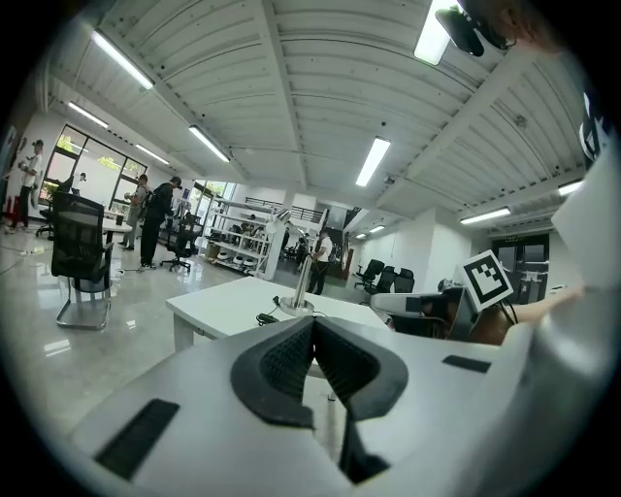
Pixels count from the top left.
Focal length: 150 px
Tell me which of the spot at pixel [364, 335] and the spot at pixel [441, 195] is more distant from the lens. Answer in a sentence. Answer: The spot at pixel [441, 195] is further.
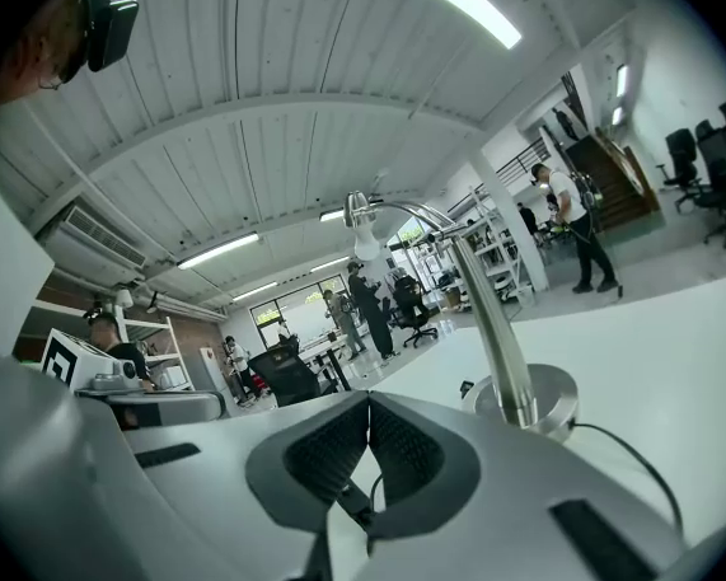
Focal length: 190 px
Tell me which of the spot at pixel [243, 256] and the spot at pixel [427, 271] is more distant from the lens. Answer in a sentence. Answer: The spot at pixel [427, 271] is further.
